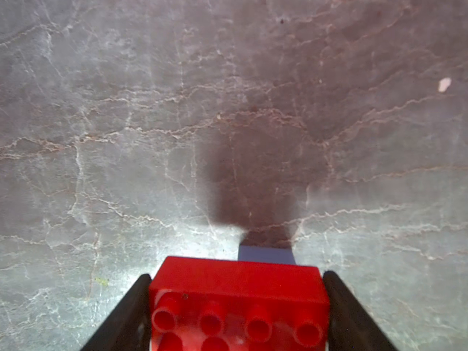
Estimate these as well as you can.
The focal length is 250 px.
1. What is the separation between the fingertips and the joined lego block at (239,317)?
1.2 cm
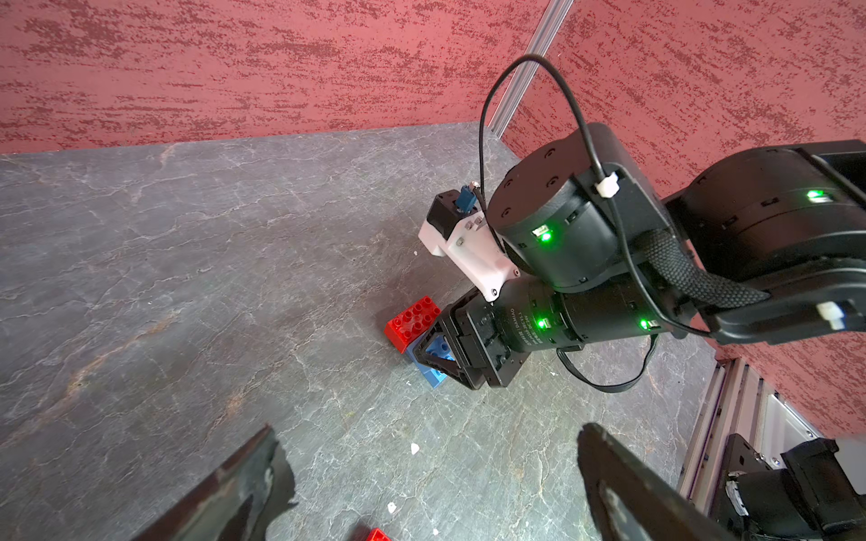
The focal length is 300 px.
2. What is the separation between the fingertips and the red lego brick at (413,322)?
24.2 cm
